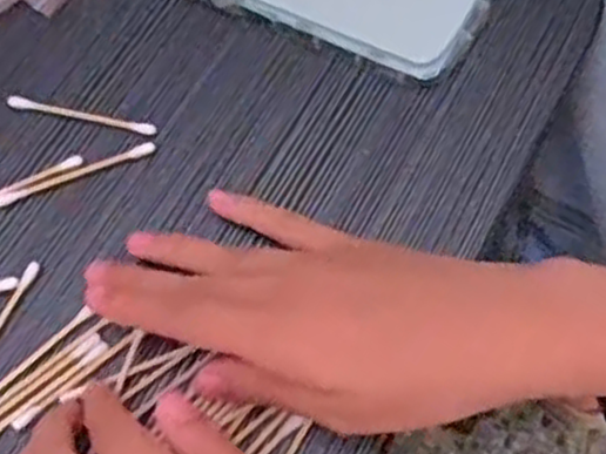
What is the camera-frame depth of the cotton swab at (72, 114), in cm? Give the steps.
Opposite edges: (5, 100), (157, 131)
Physical size parallel to the image plane ≈ 6.8 cm
Size in pixels = √((157 − 5)² + (131 − 100)²) = 155 px
Focal length ≈ 880 px
Depth = focal length × physical size / size in pixels = 880 × 6.8 / 155 = 38.6 cm
